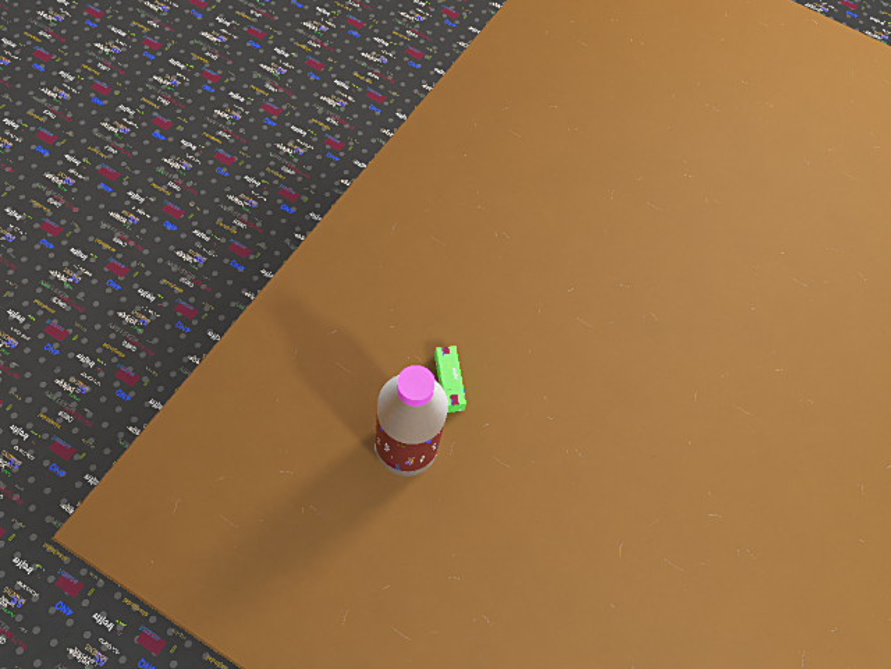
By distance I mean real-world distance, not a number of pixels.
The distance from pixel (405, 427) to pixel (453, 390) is 130 millimetres.
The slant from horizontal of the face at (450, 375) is 0°.
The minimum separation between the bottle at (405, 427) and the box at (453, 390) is 21 millimetres.
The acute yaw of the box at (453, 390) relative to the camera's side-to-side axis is 81°.
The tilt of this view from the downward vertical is 28°.
